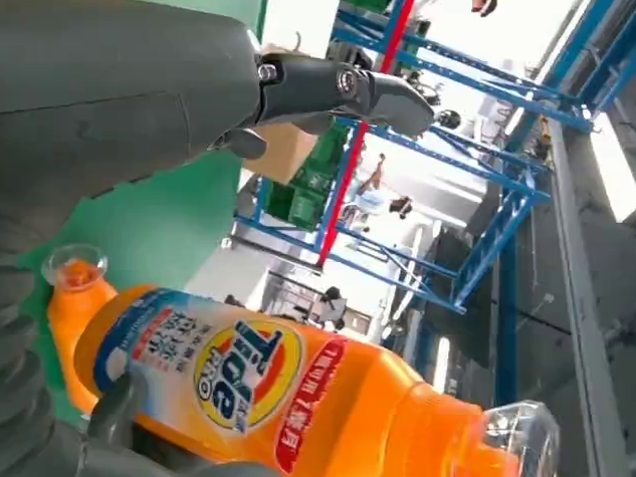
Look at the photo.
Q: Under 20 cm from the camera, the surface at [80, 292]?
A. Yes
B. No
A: B
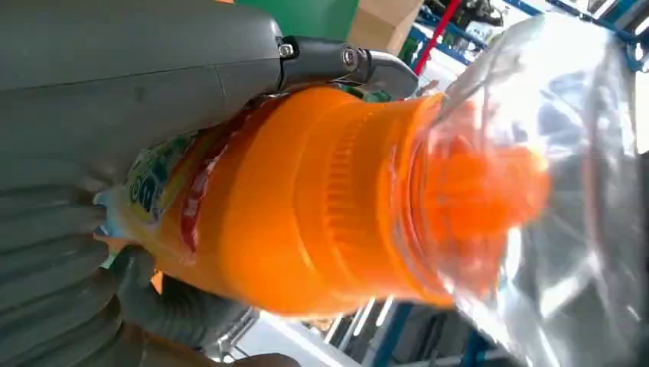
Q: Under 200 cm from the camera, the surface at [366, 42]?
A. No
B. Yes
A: B
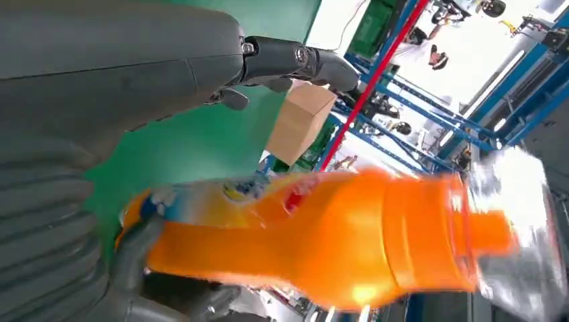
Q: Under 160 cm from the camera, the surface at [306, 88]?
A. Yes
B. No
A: A
